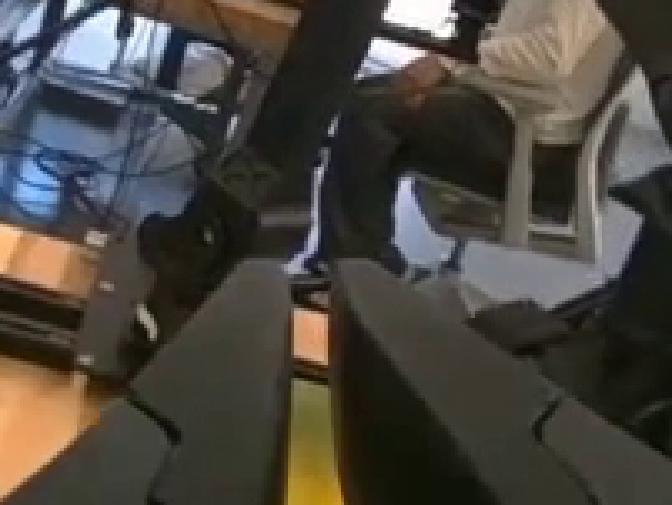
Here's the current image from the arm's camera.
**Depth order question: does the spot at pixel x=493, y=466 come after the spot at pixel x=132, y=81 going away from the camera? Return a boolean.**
False

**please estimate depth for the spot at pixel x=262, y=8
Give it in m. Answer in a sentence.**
It's 1.96 m away.

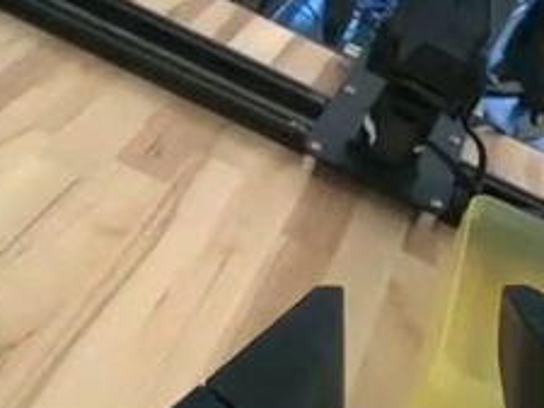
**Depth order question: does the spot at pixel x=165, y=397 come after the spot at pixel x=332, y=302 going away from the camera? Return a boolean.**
True

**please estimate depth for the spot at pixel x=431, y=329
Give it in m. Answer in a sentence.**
It's 0.55 m away.

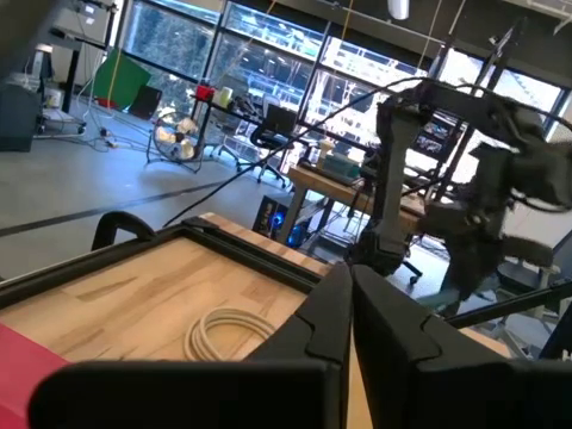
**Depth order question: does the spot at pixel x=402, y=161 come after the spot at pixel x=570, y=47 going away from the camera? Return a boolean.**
False

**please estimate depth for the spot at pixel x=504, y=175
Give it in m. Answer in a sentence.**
It's 0.48 m away.

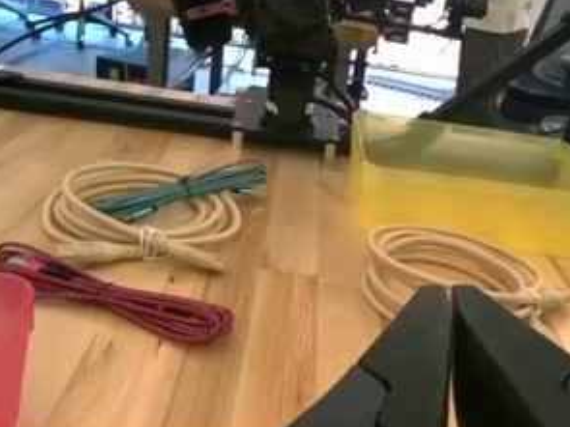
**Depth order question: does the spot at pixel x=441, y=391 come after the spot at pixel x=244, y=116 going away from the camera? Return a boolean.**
False

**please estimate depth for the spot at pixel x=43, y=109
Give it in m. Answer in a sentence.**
It's 0.76 m away.

